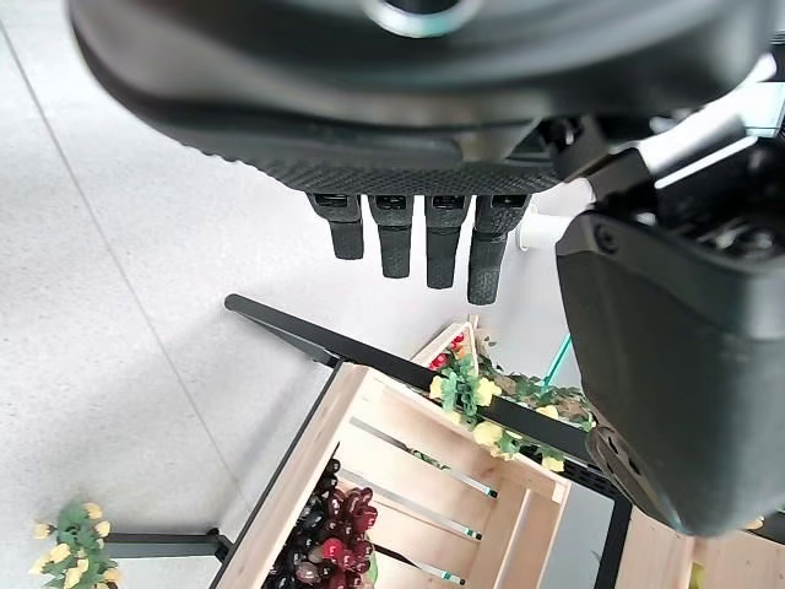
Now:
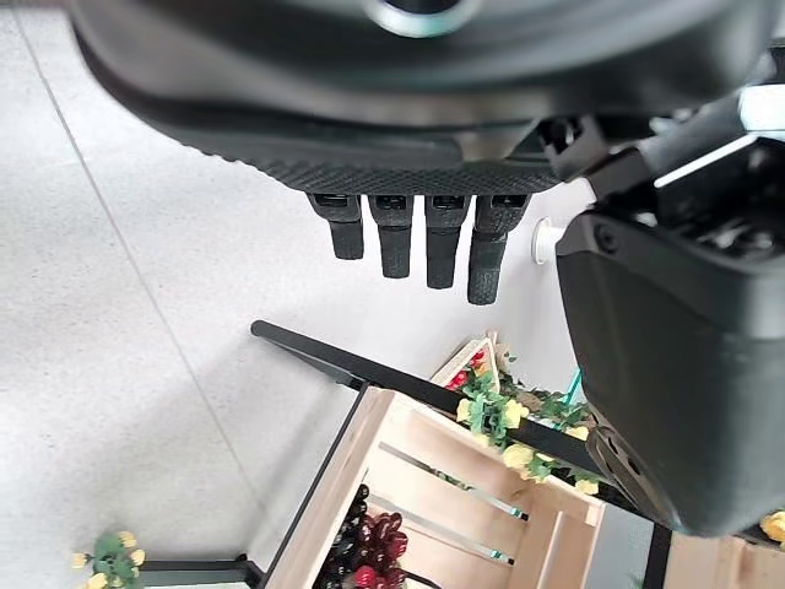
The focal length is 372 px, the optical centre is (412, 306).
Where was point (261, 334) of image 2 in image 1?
[236, 308]
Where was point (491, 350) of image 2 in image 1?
[471, 334]
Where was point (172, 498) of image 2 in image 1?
[140, 471]
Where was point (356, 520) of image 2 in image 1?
[326, 494]
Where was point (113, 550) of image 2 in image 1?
[77, 521]
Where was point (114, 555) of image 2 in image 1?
[78, 526]
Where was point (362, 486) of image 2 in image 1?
[333, 461]
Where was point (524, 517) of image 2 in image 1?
[493, 494]
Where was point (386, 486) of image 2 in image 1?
[358, 462]
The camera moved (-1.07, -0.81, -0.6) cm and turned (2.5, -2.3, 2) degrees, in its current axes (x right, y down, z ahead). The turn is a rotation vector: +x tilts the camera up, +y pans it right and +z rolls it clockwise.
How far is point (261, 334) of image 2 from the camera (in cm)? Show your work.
In image 1: (236, 308)
Lens distortion: small
Corrected for the turn = (236, 308) rotated by (-2.5, 2.3, -2) degrees = (254, 330)
Shift in x = 254 - 261 = -7 px, too small to triangulate
Depth: about 67.5 cm
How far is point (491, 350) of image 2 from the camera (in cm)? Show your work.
In image 1: (471, 334)
Lens distortion: small
Corrected for the turn = (471, 334) rotated by (-2.5, 2.3, -2) degrees = (488, 348)
Shift in x = 488 - 491 = -3 px, too small to triangulate
Depth: about 143.8 cm
